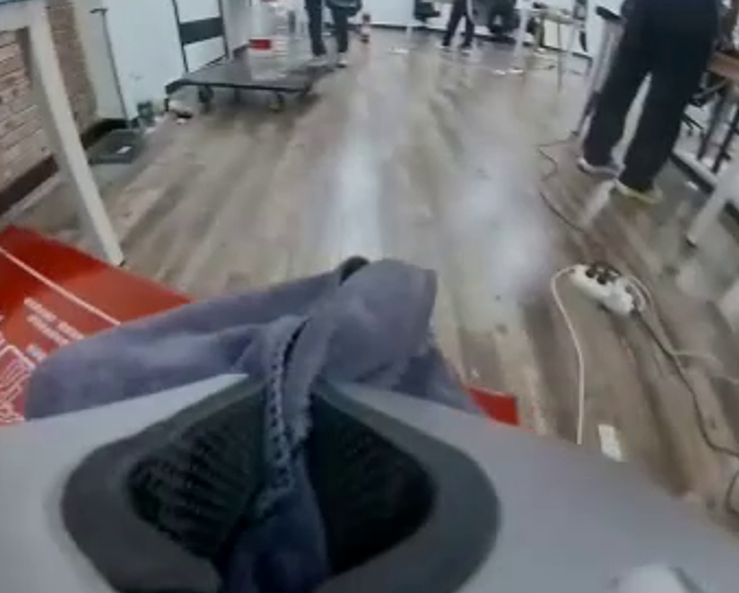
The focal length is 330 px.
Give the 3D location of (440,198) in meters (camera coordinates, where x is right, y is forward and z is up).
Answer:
(0.278, 1.229, 0.360)

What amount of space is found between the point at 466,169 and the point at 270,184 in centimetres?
86.7

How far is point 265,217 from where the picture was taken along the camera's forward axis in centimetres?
102.4

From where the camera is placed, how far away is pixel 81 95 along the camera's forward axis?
1059mm

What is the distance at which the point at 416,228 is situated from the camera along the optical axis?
42.77 inches

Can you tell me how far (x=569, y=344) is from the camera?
2.822ft

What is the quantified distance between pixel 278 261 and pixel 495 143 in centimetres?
141.6

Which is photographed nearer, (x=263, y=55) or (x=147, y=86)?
(x=147, y=86)

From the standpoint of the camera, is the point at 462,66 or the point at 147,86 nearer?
the point at 147,86

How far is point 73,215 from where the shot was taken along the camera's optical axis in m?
0.90

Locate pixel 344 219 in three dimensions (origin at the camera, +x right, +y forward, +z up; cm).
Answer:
(-7.8, 107.1, 24.9)

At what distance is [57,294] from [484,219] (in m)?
1.22

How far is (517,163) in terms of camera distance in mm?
1536

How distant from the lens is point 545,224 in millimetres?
1208

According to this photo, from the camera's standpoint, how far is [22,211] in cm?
85.1

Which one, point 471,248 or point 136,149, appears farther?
point 136,149

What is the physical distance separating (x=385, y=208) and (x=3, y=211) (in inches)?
62.20
